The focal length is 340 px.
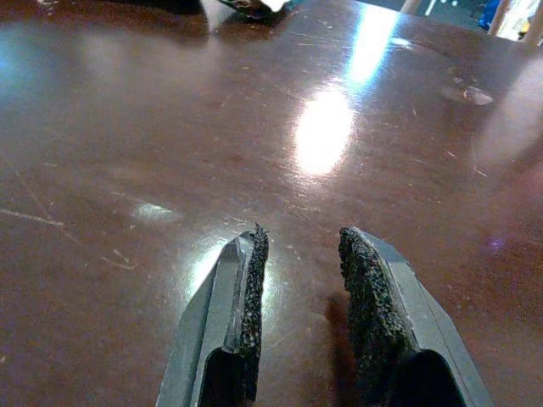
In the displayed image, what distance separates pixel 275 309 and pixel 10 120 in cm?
15.6

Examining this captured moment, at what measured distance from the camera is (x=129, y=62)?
0.748 ft

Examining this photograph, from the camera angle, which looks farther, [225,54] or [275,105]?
[225,54]

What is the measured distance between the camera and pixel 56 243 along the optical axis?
0.120 meters

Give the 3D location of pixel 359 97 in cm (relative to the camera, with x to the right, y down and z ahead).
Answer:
(6.1, -7.1, 24.1)

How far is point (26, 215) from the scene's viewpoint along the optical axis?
127 mm

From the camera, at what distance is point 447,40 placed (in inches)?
14.98

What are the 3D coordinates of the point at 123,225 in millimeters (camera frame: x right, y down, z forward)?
(-56, 10, 130)

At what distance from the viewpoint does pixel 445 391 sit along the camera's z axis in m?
0.064

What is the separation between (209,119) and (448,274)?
0.462 ft

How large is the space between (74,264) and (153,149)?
69 mm

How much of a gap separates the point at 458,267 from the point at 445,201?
4.2cm

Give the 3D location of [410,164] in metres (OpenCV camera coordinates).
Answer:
(0.077, -0.019, 0.190)

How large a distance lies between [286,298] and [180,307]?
0.116 ft

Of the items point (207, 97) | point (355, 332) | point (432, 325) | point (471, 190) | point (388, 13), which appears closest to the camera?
point (432, 325)

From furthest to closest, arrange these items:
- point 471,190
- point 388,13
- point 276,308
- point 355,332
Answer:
1. point 388,13
2. point 471,190
3. point 276,308
4. point 355,332

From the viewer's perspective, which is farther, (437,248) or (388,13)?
(388,13)

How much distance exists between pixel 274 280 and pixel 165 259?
0.129ft

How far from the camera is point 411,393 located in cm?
7.2

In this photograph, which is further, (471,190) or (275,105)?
(275,105)

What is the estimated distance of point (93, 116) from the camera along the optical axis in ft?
0.582

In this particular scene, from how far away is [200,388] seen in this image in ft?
0.198

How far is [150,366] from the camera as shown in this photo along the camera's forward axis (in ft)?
0.315
